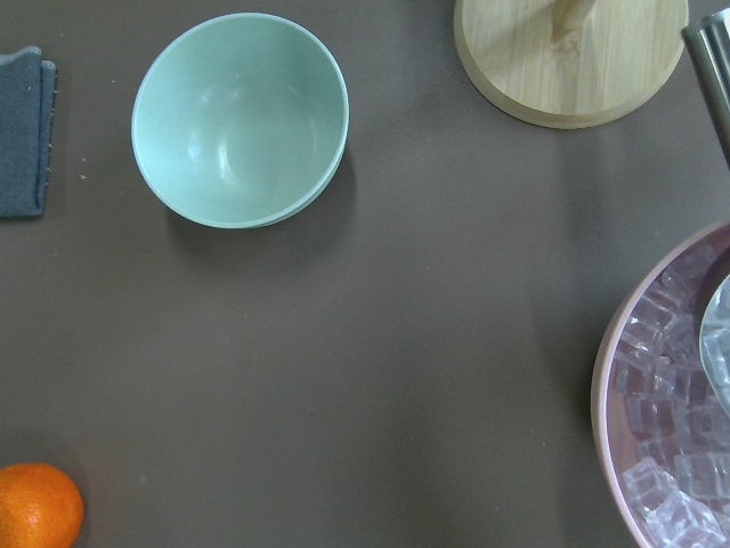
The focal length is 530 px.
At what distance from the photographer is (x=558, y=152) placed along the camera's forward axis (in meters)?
0.352

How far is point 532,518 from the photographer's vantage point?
327 millimetres

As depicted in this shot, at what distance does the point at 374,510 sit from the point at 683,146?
1.015 feet

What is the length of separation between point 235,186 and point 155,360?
0.133 m

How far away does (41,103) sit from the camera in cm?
39.5

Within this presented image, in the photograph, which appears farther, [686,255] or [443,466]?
[443,466]

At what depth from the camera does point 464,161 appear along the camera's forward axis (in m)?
0.359

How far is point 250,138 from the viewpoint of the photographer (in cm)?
37.0

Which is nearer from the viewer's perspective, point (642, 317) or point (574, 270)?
point (642, 317)

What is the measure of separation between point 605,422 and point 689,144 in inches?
8.33

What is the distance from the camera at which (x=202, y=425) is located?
0.359 metres

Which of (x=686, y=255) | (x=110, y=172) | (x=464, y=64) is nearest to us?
(x=686, y=255)

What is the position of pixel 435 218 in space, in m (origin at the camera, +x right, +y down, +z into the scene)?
(0.046, -0.036, 0.357)

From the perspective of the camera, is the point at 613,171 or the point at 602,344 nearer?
the point at 602,344

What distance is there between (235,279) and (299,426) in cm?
11.0

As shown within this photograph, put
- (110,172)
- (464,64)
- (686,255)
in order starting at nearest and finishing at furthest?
(686,255), (464,64), (110,172)

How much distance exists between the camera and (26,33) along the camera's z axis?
0.414 m

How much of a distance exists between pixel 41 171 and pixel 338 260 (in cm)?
23.5

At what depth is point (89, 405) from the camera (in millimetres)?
371

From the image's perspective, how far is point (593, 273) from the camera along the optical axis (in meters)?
0.340

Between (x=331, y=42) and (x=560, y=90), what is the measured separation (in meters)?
0.164

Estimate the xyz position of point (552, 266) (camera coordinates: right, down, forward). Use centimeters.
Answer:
(12.1, -0.4, 34.4)

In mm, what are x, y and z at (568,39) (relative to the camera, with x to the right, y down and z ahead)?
(134, -154, 349)
